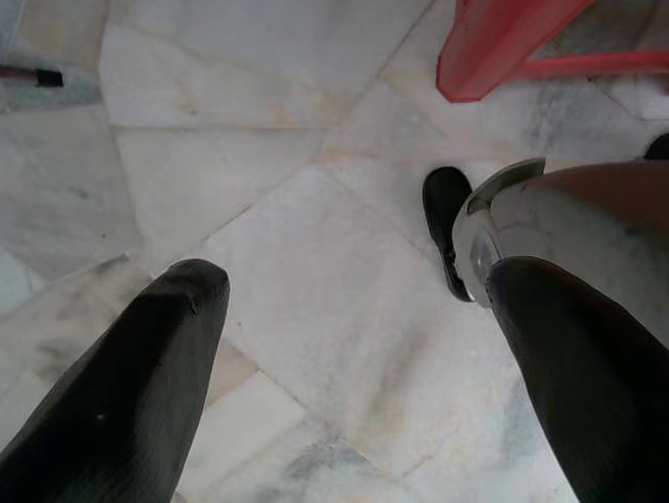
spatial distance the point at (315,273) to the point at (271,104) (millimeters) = 256
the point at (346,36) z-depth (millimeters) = 582
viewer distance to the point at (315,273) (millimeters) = 648
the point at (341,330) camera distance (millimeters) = 657
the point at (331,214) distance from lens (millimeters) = 630
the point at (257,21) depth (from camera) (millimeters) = 592
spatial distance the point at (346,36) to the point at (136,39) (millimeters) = 307
